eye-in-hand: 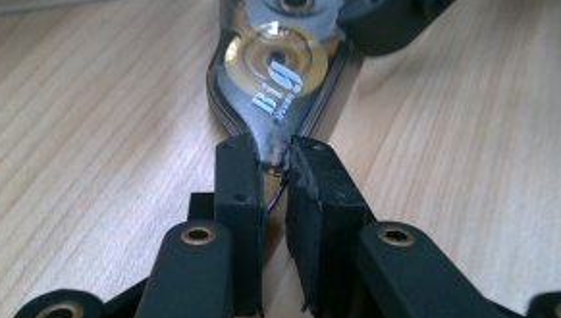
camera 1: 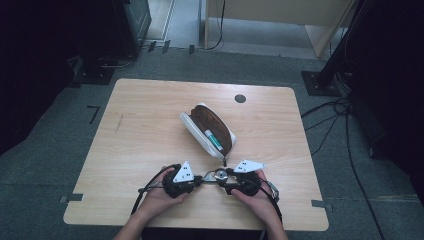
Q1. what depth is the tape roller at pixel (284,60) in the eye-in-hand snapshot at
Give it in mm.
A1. 121

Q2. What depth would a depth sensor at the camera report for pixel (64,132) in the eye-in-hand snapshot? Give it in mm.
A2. 123

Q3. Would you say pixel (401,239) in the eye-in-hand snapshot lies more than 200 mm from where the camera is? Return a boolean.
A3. False

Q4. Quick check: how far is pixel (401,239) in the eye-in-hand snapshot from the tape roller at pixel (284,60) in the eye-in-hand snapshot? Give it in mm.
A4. 69

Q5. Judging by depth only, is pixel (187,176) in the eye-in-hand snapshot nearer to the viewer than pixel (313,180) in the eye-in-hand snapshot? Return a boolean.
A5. False

